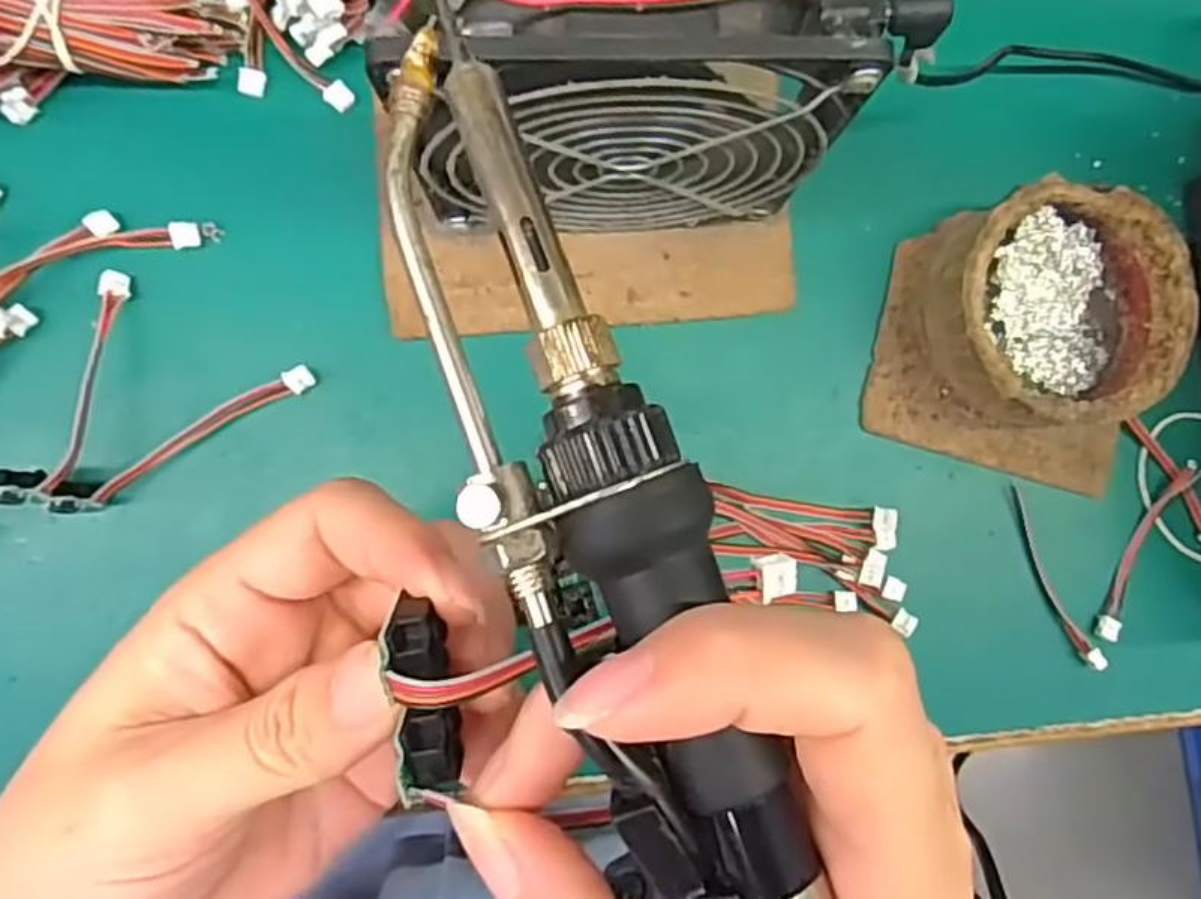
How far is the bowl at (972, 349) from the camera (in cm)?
30.5
